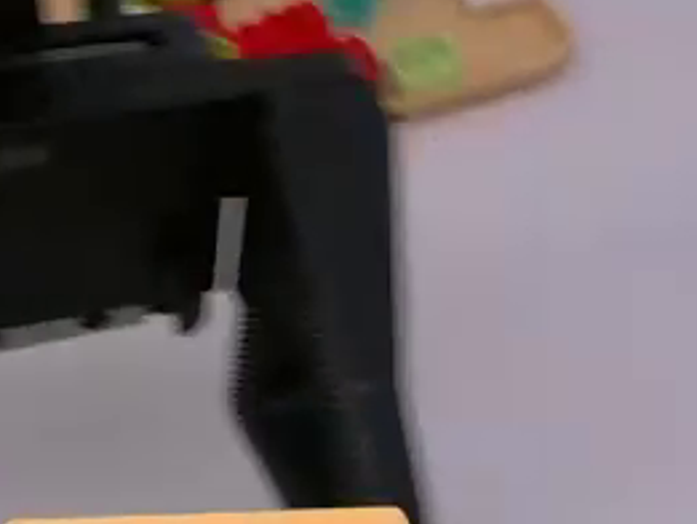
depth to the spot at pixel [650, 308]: 43cm
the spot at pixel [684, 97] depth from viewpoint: 52cm
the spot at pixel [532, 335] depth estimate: 42cm
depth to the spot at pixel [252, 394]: 17cm
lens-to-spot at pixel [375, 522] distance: 9cm
